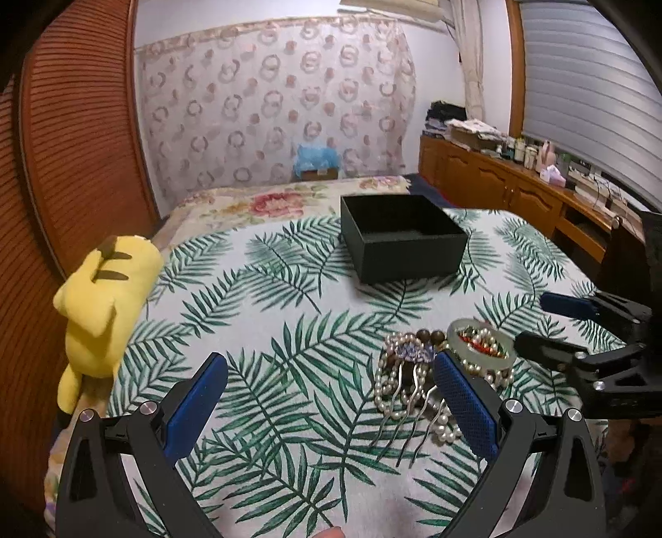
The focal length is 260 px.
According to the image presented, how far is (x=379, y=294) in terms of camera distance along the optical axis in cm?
27.0

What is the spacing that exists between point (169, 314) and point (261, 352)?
5.18 inches

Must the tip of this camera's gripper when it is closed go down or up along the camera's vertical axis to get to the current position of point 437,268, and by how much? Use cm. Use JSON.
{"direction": "up", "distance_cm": 5.0}

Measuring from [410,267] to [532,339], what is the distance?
0.547 feet

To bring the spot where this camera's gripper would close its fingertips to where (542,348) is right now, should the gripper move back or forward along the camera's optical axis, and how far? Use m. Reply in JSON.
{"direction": "back", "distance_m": 0.019}

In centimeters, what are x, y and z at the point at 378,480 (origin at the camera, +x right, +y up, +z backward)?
(3.2, -13.2, -13.0)

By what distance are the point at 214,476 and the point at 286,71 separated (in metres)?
2.26

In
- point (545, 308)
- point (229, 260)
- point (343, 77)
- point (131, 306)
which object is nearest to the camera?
point (545, 308)

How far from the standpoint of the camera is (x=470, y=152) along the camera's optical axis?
4.723 feet

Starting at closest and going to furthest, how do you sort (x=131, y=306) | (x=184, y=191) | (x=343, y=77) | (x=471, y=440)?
(x=471, y=440)
(x=131, y=306)
(x=343, y=77)
(x=184, y=191)

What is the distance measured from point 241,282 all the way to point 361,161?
2092 millimetres

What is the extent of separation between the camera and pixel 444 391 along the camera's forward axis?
0.10 meters

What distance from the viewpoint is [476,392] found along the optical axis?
7.4 cm

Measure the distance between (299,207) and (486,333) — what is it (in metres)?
1.08

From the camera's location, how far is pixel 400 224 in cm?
36.8

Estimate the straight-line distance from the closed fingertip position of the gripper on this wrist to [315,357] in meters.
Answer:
0.09

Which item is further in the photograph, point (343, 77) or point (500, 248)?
point (343, 77)

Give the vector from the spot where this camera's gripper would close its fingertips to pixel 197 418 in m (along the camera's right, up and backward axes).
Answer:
(-0.049, -0.016, 0.056)

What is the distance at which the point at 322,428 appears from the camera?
162 mm

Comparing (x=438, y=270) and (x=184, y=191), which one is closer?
(x=438, y=270)

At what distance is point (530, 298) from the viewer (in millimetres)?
253

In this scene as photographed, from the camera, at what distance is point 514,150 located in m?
1.32

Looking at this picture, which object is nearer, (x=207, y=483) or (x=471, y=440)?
(x=471, y=440)

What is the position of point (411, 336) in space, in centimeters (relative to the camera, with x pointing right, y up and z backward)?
(6.8, -4.6, -20.4)

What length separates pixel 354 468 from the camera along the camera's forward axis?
137mm

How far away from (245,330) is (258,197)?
118.6 cm

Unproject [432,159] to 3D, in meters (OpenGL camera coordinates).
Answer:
(0.893, 1.065, -1.918)
